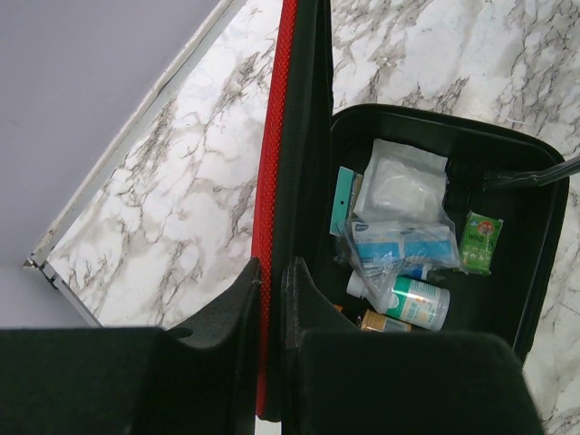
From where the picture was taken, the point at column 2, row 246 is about 517 millimeters away.
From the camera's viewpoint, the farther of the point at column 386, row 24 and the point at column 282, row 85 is the point at column 386, row 24.
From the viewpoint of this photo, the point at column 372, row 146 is 417 millimeters away.
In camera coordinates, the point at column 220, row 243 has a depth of 467 millimeters.
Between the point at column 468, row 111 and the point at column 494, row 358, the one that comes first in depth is the point at column 494, row 358.
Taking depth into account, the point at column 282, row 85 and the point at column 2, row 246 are 581 millimeters apart.
